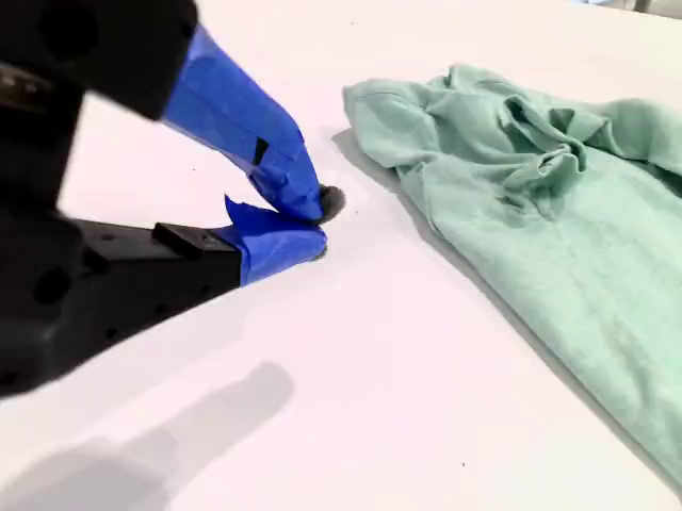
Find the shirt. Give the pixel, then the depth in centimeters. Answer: <555, 212>, 18.1 centimetres
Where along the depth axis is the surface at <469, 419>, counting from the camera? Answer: 12.0 centimetres.
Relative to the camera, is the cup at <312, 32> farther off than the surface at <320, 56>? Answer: The camera can't see the cup from here.
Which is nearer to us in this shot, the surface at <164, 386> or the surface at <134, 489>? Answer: The surface at <134, 489>.
